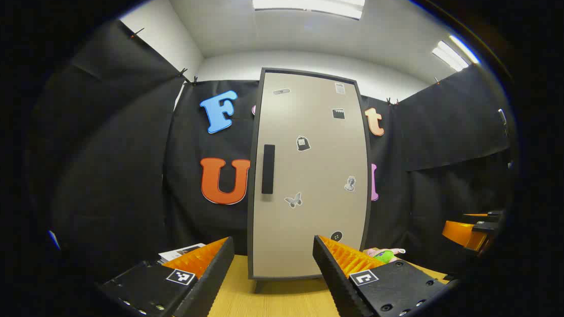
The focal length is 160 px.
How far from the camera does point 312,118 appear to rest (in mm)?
498

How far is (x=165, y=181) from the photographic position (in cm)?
78.2

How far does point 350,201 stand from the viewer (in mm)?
450

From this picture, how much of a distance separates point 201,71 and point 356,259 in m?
2.158

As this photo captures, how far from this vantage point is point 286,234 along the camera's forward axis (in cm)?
42.0

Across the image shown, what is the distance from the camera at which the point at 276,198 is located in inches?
17.34

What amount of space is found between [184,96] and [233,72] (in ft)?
2.585

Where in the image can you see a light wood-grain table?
[284,307]

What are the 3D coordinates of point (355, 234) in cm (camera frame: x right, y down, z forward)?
(23.8, 27.6, 42.9)

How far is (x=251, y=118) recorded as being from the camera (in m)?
0.977

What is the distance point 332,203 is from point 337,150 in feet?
0.610

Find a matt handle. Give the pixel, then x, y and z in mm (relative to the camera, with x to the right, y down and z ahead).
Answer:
(268,169), at (-38, 34, 442)

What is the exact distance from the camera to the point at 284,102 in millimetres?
506

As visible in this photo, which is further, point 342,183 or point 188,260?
point 342,183

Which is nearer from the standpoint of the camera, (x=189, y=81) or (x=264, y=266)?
(x=264, y=266)

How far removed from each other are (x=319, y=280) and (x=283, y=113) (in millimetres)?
792

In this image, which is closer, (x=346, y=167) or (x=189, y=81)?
(x=346, y=167)

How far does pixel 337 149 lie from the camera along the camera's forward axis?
48.1 centimetres

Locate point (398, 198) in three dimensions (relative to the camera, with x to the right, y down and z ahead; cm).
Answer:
(84.0, 31.1, 90.8)
